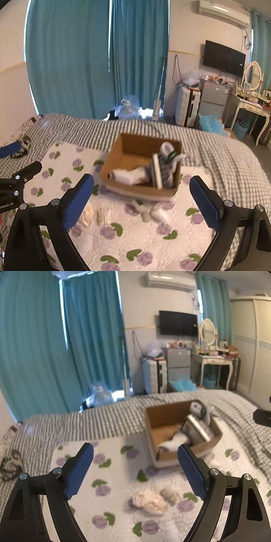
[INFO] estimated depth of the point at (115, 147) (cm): 42.3
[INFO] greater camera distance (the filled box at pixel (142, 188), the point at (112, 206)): point at (112, 206)
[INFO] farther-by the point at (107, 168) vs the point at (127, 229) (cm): 8.4
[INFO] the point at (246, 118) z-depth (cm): 162.6
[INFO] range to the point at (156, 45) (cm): 167.0
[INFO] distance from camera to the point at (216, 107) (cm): 154.0
